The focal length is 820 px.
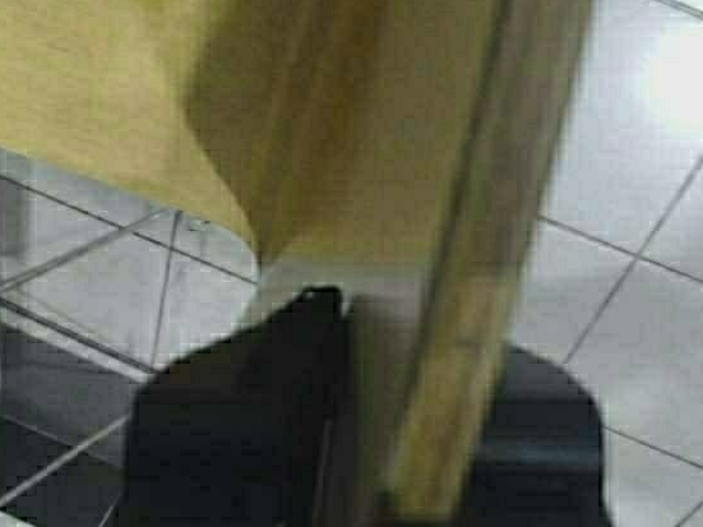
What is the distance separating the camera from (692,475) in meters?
1.096

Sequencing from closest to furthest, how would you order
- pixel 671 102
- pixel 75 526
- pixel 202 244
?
pixel 671 102 < pixel 202 244 < pixel 75 526

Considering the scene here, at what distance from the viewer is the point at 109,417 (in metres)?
1.344

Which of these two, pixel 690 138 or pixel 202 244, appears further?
pixel 202 244

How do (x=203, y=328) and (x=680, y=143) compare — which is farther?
(x=203, y=328)

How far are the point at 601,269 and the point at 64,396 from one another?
0.879 meters

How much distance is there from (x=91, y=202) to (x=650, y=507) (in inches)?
34.27

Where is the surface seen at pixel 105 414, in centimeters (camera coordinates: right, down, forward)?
(-39.4, 24.2, 134.9)

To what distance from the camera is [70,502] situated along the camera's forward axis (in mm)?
1412

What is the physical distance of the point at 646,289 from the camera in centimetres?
94.0

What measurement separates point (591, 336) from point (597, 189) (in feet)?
0.696

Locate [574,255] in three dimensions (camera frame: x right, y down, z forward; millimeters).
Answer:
(254, -9, 934)

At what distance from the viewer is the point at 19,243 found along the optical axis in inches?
45.96

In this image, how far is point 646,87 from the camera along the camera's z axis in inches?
31.30

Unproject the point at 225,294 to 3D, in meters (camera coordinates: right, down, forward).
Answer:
(-0.168, 0.041, 1.115)

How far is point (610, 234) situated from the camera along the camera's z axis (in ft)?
2.973

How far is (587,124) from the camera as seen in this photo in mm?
832

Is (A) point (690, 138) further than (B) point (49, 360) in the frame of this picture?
No

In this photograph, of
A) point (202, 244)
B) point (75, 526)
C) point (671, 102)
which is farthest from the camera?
point (75, 526)

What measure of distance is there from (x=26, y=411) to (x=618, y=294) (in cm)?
99.0

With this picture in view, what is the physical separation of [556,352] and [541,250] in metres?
0.158

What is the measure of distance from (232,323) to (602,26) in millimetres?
629

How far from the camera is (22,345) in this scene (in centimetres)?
130.4
